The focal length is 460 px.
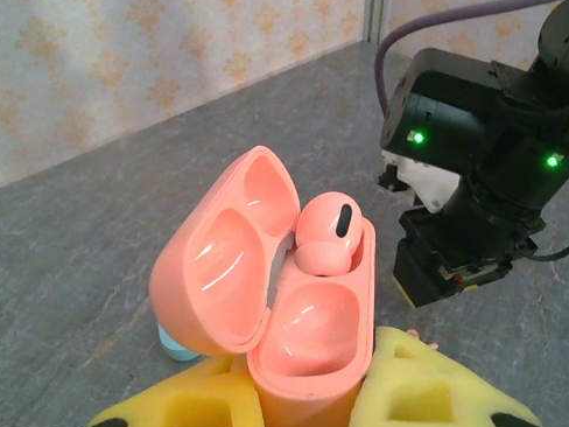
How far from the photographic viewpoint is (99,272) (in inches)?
19.47

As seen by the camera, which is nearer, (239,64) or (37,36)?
(37,36)

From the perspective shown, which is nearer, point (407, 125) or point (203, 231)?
point (203, 231)

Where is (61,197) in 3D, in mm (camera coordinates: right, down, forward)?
(-281, -20, 587)

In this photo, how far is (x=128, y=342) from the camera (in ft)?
1.416

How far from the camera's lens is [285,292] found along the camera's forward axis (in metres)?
0.090

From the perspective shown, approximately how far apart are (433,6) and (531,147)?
27.00 inches

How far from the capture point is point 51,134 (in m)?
0.628

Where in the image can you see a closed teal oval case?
(175, 345)

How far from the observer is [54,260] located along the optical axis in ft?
1.665

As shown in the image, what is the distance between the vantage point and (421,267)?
364mm

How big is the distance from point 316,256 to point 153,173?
1.831 feet

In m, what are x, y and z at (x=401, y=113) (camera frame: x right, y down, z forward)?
(0.071, -0.060, 0.272)

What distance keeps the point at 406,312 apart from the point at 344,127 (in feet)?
1.100

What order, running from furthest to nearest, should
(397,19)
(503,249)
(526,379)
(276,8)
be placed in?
(397,19) → (276,8) → (526,379) → (503,249)

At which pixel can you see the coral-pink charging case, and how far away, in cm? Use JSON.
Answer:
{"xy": [309, 377], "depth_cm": 7.3}

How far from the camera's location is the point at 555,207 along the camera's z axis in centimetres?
55.1

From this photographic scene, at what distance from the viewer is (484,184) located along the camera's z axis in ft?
0.999

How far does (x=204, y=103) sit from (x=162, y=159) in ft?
0.534
